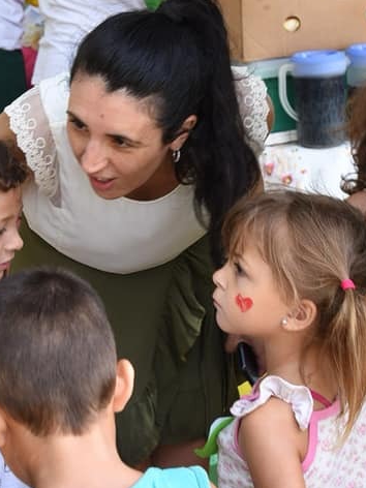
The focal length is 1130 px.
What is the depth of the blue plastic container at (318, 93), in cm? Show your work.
Opposite edges: (313, 50), (313, 148)
Physical span ≈ 28.3 cm
Span in the image = 148 - 50 = 98 px
Distance = focal length · physical span / span in the image = 1130 · 28.3 / 98 = 326.3 cm
